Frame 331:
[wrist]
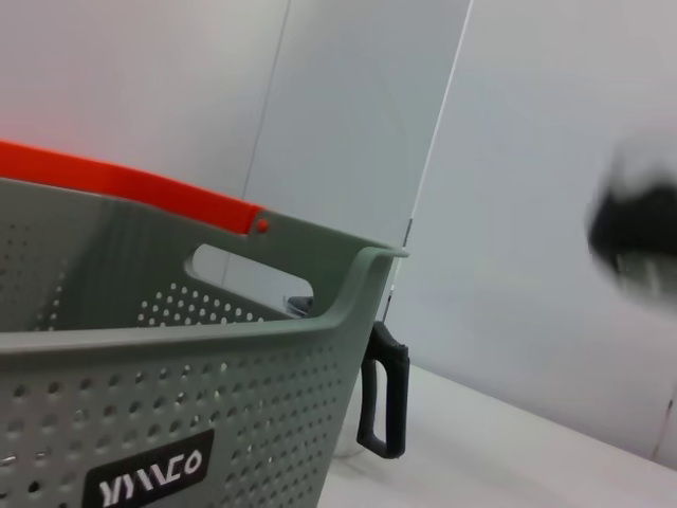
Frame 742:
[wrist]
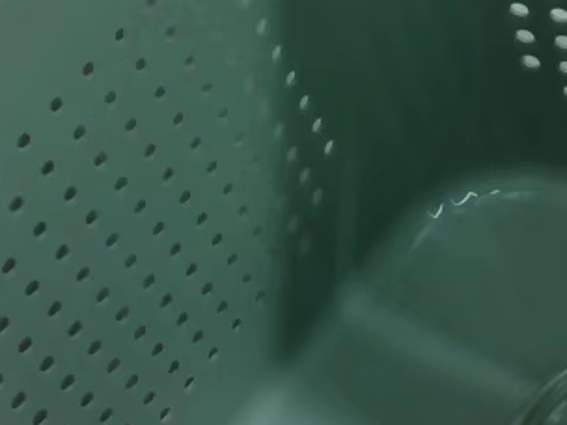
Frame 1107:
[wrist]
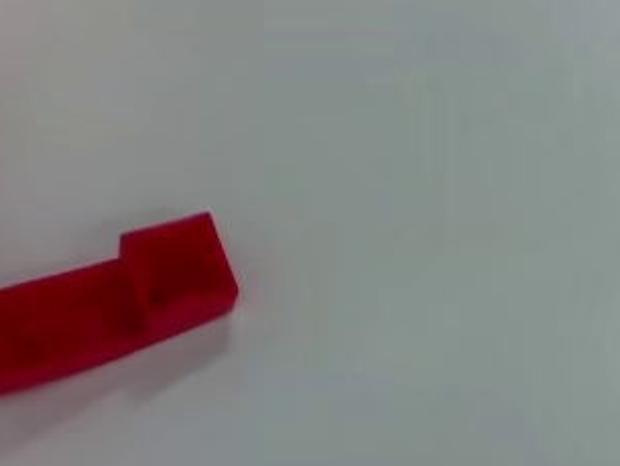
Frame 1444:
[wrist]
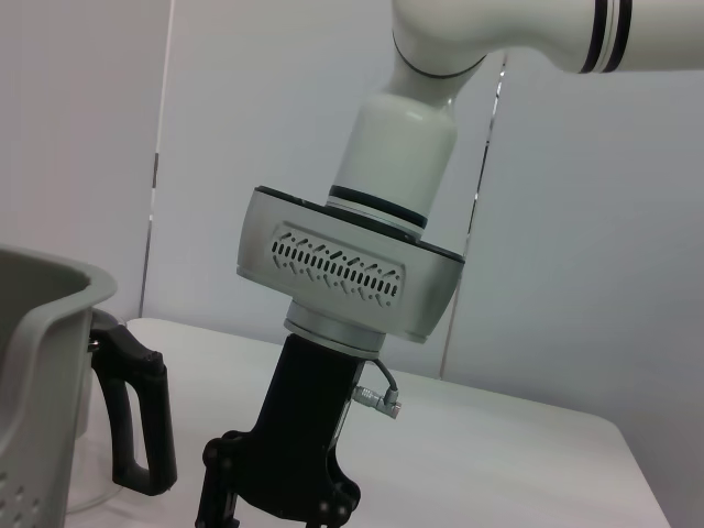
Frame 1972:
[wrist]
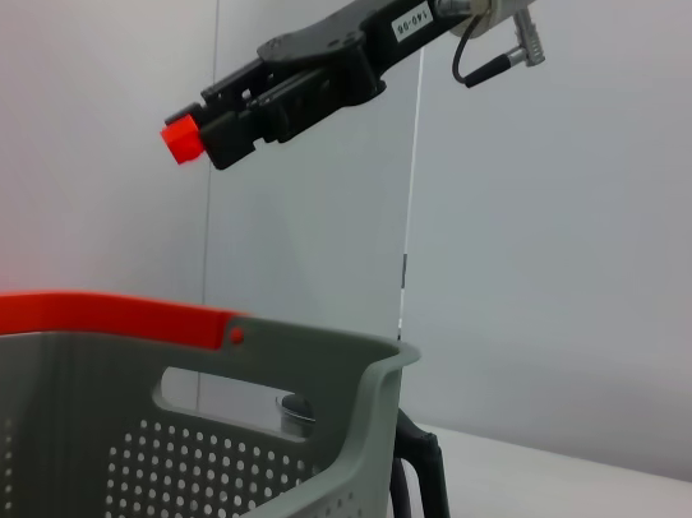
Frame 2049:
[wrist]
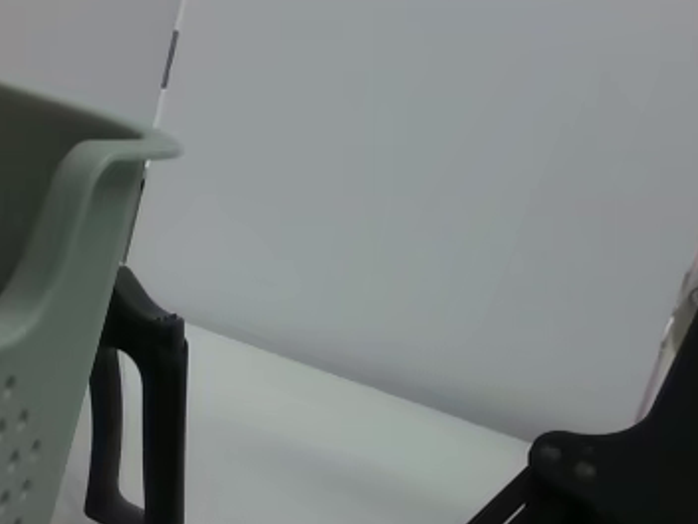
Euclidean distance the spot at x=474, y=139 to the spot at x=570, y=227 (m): 0.087
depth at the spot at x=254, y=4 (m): 0.858
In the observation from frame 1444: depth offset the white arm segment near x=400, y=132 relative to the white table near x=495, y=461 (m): -0.276
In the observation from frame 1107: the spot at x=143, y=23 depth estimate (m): 0.235
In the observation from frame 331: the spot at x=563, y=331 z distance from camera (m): 0.849
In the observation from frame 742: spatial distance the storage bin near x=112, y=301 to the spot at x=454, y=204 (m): 0.121
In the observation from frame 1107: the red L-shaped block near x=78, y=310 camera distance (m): 0.211
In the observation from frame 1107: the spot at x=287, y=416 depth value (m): 0.209
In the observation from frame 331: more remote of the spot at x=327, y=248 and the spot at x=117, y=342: spot at x=327, y=248
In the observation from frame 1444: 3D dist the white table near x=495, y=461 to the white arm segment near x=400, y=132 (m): 0.383
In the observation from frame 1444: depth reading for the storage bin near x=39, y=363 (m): 0.208
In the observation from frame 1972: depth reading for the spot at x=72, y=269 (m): 0.499
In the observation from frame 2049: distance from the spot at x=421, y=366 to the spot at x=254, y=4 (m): 0.282
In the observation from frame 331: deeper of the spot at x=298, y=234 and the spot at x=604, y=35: spot at x=604, y=35
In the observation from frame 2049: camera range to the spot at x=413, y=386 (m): 0.862
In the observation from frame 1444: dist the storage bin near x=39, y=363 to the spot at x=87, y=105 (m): 0.515
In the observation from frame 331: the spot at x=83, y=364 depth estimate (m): 0.191
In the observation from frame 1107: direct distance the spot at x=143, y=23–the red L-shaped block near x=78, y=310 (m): 0.057
